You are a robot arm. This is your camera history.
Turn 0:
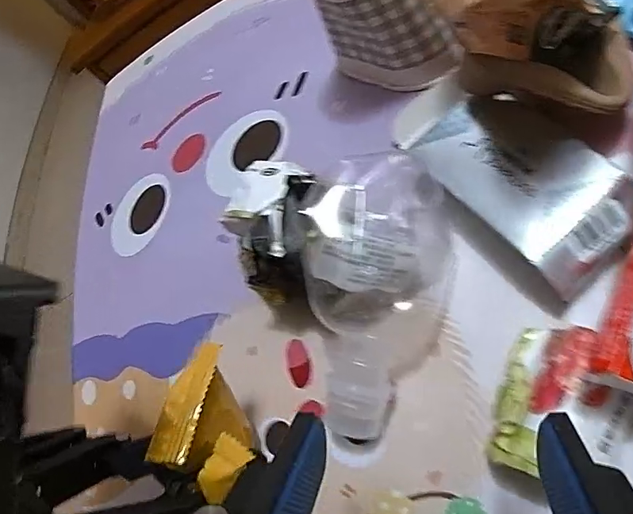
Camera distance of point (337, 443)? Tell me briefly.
Roughly 21.3 centimeters.

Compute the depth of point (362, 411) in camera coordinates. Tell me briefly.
Estimated at 21.1 centimeters.

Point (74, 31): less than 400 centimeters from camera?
Yes

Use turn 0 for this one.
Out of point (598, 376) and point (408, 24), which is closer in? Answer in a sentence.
I'd say point (598, 376).

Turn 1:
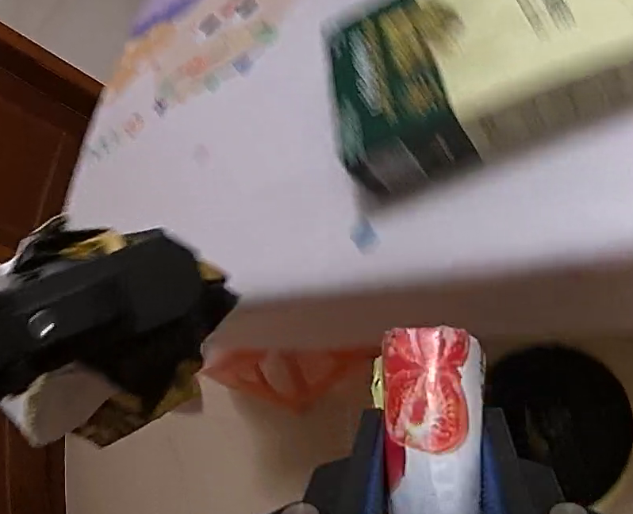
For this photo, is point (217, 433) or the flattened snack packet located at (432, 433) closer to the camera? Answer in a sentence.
The flattened snack packet located at (432, 433) is nearer the lens.

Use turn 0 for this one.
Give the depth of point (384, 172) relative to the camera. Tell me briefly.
Looks like 21.5 centimeters.

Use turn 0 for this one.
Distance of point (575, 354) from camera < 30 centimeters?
Yes

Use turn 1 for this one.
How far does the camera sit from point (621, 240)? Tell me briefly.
About 13.9 centimeters from the camera.

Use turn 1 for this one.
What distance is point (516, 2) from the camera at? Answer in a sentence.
I'd say 15.8 centimeters.

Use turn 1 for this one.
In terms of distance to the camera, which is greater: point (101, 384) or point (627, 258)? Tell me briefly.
Farther: point (627, 258)

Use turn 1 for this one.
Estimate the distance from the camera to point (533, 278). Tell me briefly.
Close to 16.3 centimeters.

